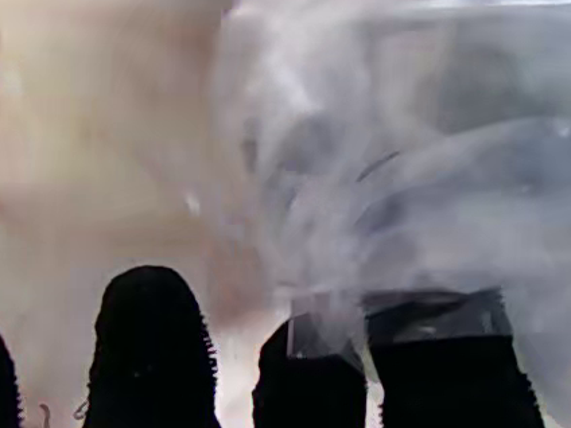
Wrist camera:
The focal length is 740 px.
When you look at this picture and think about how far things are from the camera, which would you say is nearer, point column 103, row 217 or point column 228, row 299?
Point column 103, row 217.
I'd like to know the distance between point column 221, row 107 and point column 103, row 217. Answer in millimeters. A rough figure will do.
48 millimetres.
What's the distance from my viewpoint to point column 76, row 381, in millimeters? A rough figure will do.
200 millimetres.
